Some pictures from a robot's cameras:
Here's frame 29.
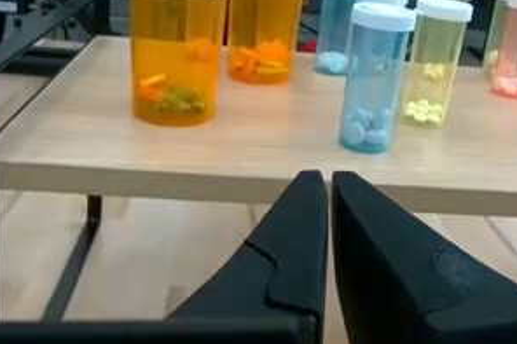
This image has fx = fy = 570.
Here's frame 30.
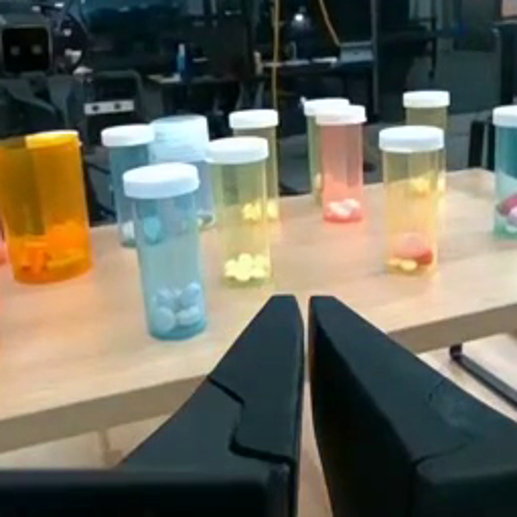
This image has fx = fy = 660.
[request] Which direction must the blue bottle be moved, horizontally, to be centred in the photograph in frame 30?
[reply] Right
